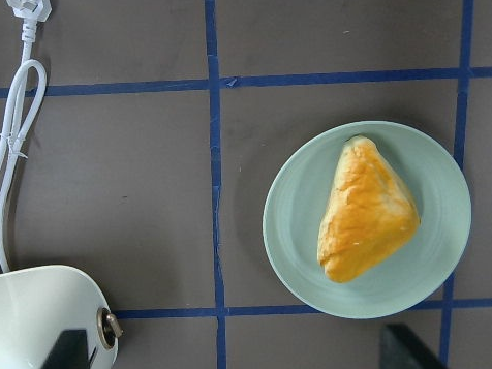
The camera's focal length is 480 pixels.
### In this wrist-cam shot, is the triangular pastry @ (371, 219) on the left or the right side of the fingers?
right

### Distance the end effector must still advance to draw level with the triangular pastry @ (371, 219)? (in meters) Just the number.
0.268

